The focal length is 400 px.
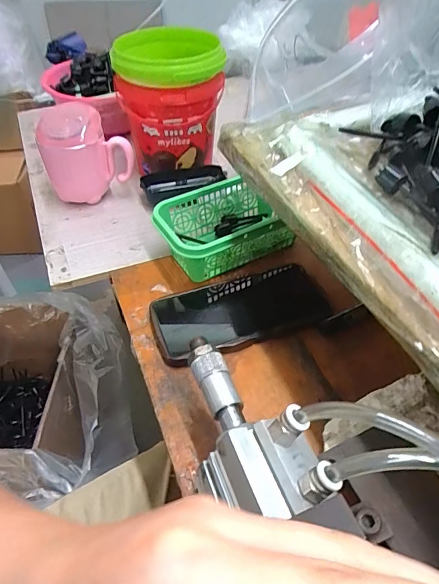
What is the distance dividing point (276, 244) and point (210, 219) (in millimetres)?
84

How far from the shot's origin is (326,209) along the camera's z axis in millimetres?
271

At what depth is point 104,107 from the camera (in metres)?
0.595

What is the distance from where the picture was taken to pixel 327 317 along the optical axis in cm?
37.2

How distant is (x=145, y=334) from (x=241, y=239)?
13.1 centimetres

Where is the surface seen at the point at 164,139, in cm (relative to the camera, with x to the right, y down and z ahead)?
(-6.9, -18.9, 50.9)

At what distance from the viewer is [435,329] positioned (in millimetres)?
196

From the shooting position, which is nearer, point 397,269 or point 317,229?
point 397,269

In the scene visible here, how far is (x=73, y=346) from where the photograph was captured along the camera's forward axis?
671 millimetres

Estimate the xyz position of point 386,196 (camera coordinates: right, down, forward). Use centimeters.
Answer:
(11.1, -6.3, 27.5)

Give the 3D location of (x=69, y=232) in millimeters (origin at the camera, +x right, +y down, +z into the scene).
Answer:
(-186, -73, 492)

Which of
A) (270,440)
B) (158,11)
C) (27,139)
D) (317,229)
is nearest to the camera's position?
(270,440)

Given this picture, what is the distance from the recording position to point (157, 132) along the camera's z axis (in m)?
0.498

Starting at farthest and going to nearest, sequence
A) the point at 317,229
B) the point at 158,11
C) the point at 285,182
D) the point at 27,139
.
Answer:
the point at 158,11, the point at 27,139, the point at 285,182, the point at 317,229

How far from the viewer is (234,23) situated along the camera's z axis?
2.627 feet

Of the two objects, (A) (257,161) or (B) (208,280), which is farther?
(B) (208,280)

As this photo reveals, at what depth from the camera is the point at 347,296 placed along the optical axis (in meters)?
0.417

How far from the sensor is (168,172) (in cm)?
54.0

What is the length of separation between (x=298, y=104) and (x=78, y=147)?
247 millimetres

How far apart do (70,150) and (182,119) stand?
138 millimetres

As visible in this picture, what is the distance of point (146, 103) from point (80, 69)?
0.231 metres

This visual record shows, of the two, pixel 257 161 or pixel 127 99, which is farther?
pixel 127 99

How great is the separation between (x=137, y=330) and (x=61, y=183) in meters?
0.255
